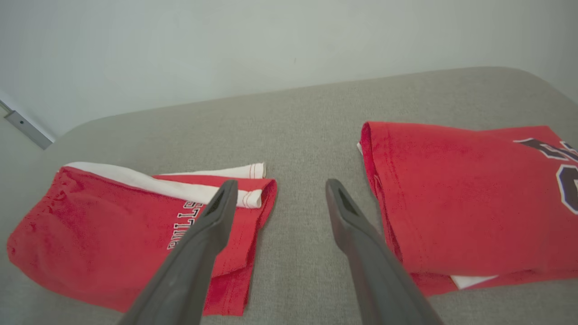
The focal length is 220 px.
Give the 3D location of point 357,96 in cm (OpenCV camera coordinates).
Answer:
(11.0, -10.5, 35.2)

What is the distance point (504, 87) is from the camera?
31.4 centimetres

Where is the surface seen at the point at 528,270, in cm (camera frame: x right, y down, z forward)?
(17.2, 7.8, 14.9)

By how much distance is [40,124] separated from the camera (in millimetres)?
835

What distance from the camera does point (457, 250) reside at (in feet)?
0.50

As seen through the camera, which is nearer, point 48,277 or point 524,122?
point 48,277

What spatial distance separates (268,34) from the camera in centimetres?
50.0

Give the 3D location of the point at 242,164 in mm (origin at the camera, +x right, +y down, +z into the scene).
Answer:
(-58, 4, 283)

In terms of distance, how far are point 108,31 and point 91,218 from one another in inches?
21.38

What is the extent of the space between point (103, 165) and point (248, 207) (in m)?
0.20

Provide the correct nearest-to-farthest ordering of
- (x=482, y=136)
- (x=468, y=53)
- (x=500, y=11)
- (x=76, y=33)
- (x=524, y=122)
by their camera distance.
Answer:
1. (x=482, y=136)
2. (x=524, y=122)
3. (x=500, y=11)
4. (x=468, y=53)
5. (x=76, y=33)

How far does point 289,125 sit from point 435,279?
0.790 ft

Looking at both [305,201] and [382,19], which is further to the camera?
[382,19]

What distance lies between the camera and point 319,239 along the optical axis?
0.20 meters

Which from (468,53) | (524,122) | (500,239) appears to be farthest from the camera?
(468,53)

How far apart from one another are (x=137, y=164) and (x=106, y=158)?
8.5cm

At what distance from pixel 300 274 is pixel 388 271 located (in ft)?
0.46

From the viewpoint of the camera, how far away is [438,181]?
0.19 m

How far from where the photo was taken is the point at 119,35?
546 millimetres

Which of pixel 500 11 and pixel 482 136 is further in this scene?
pixel 500 11

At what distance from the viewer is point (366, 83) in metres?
0.38

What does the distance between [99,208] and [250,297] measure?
0.21 meters

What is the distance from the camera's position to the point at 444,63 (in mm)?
486
